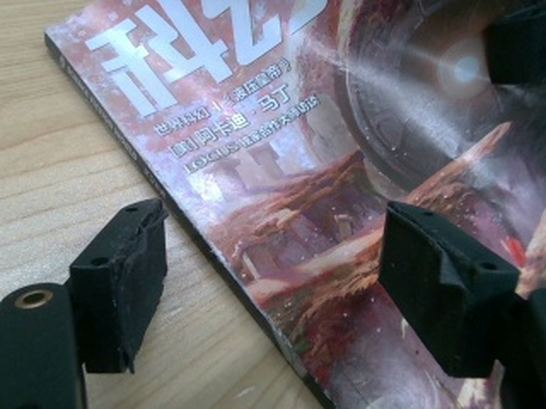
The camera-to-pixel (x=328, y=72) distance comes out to 135mm.
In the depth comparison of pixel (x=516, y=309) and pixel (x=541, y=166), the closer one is pixel (x=516, y=309).
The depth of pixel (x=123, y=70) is 125mm.
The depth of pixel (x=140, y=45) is 130mm.
